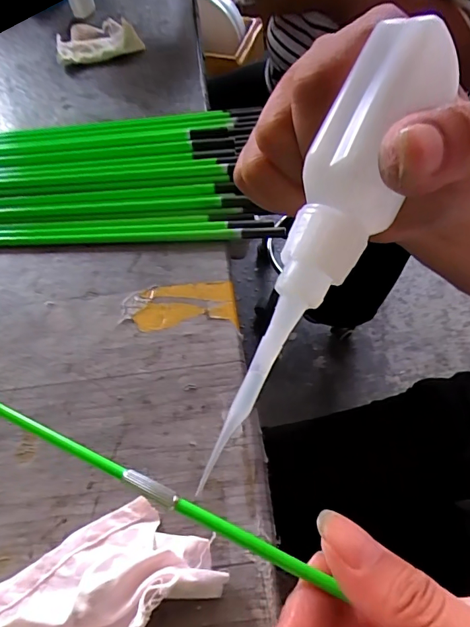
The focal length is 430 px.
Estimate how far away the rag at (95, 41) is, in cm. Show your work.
Edges: (56, 58), (144, 43)
Actual size ≈ 11.0 cm
Size in pixels = √((144 - 56)² + (58 - 43)²) = 89 px
Depth = focal length × actual size / size in pixels = 430 × 11.0 / 89 = 53.1 cm
